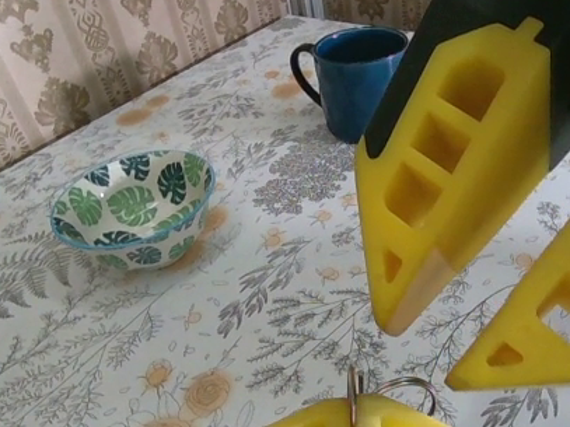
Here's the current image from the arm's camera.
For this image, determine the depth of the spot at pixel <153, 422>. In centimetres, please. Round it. 33 cm
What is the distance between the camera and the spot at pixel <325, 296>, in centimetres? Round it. 38 cm
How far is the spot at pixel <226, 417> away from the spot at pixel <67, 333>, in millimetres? 144 mm
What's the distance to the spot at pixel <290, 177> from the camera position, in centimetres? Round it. 51 cm
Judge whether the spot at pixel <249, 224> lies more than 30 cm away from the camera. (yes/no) yes
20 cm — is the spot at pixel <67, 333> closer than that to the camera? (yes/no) no
